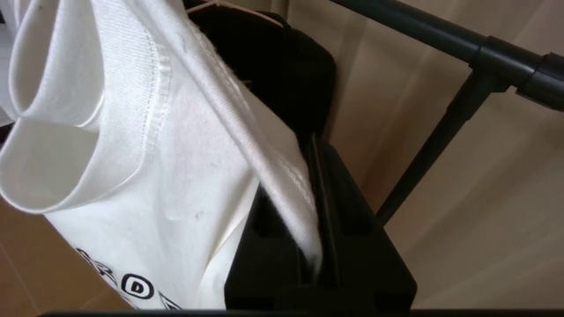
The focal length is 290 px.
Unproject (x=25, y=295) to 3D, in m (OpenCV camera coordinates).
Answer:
(-0.900, 0.489, 1.001)

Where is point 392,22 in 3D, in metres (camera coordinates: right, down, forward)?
(0.099, -0.119, 0.247)

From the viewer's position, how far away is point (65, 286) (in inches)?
41.14

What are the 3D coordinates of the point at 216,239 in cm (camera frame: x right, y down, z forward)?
(-3.3, 4.2, 14.9)

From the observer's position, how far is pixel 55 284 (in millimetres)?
1042

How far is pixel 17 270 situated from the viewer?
1.04 metres

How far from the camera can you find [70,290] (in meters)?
1.04

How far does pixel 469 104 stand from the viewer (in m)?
0.24

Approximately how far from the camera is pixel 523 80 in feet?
0.67

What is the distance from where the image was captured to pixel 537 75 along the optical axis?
7.82 inches

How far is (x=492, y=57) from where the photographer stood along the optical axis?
0.699ft

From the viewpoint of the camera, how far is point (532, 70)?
20.0cm
